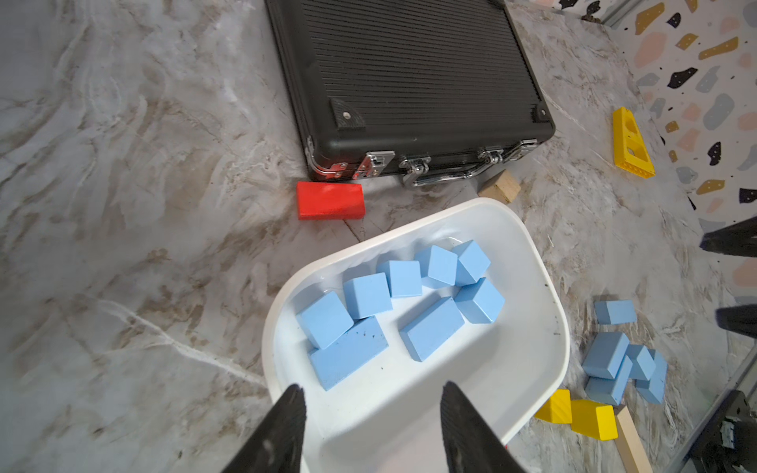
In the pointing direction, the distance still to close between the jaws and the red block located at (327, 201) is 16 cm.
The sideways correction needed to align the end effector with the cube located at (479, 301) is 10 cm right.
The approach-axis offset between the TCP and the cube located at (479, 301) is 14 cm.
Using the gripper's own axes, the move from the fingertips to the white tray located at (371, 427) is 0 cm left, 14 cm down and 7 cm forward.
Relative to where the gripper currently aims, the red block located at (327, 201) lies 4 cm left and 1 cm up.
